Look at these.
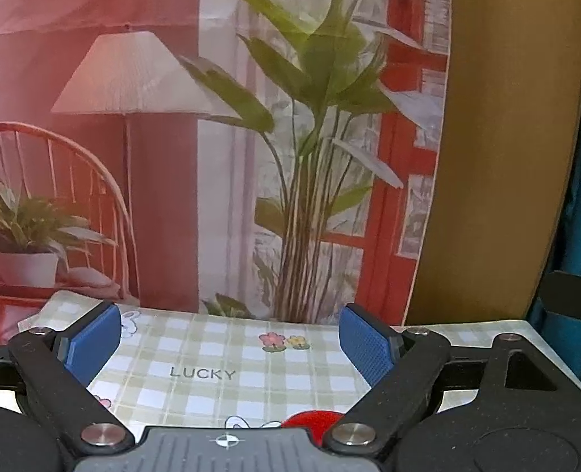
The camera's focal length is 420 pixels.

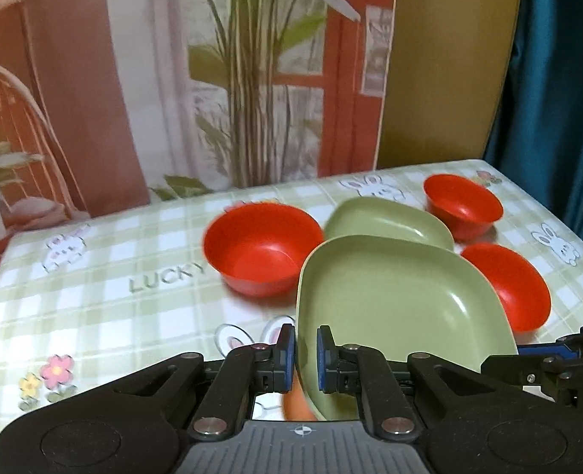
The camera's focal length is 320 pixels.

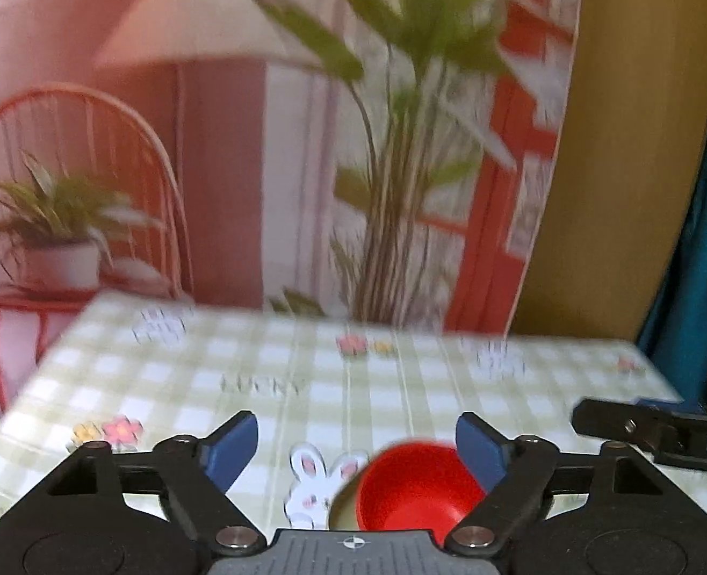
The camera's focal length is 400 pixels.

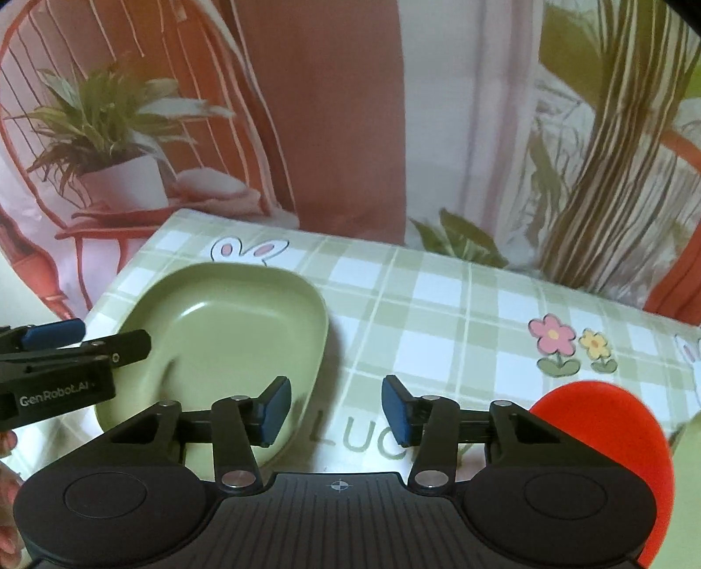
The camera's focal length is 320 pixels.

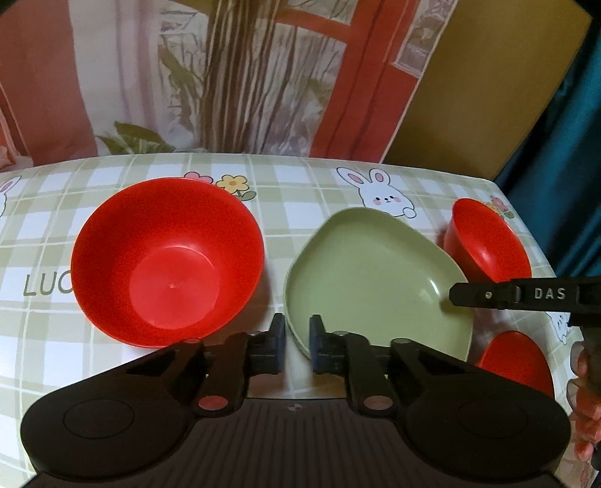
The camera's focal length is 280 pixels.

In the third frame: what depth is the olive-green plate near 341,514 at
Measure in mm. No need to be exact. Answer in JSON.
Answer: {"value_mm": 275}
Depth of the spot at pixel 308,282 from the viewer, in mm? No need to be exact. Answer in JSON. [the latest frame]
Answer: {"value_mm": 194}
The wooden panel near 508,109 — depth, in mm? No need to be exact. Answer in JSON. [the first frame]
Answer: {"value_mm": 621}
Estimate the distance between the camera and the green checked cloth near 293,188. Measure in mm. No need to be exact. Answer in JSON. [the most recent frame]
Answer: {"value_mm": 268}
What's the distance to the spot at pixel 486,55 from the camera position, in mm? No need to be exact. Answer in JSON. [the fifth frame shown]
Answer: {"value_mm": 233}
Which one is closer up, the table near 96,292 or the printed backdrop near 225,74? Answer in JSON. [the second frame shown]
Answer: {"value": "table"}
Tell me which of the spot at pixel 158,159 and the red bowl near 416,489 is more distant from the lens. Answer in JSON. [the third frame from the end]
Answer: {"value": "spot at pixel 158,159"}
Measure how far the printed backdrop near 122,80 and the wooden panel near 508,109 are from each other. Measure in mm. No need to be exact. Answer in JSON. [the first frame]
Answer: {"value_mm": 606}
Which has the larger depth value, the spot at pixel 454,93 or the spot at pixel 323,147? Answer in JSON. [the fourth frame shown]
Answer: {"value": "spot at pixel 323,147"}
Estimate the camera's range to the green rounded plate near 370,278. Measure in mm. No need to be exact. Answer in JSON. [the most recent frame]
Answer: {"value_mm": 211}
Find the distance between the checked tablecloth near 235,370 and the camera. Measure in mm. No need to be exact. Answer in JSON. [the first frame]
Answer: {"value_mm": 595}
